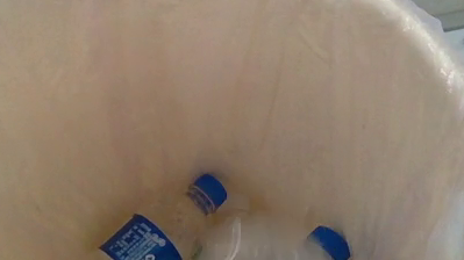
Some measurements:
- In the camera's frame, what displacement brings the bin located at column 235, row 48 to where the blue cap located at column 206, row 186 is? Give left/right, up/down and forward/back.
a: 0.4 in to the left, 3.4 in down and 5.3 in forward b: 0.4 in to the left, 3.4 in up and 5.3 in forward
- a
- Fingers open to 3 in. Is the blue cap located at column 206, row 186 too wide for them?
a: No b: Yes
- a
